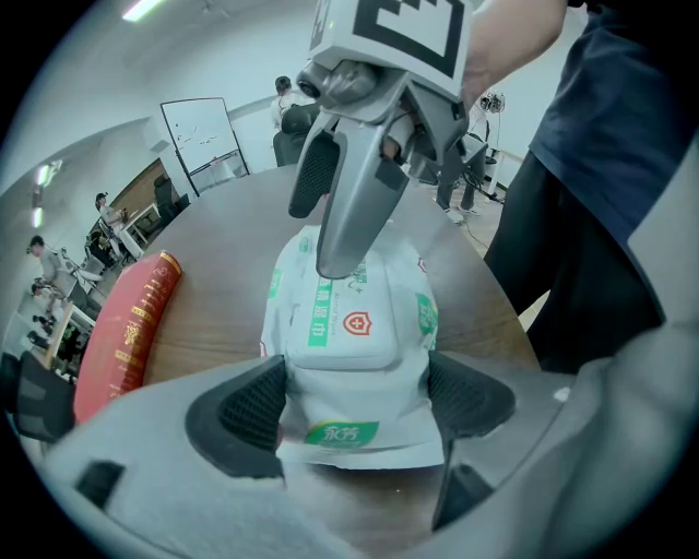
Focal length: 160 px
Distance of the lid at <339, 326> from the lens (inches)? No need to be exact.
roughly 4 inches
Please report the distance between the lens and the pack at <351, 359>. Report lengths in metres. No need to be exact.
roughly 0.09 metres
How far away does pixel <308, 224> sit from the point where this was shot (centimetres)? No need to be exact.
roughly 25 centimetres
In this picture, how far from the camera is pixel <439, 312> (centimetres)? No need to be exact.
roughly 14 centimetres
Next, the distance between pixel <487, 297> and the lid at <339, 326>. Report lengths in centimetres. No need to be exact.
roughly 16 centimetres
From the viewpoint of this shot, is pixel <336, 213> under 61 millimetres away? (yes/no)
no
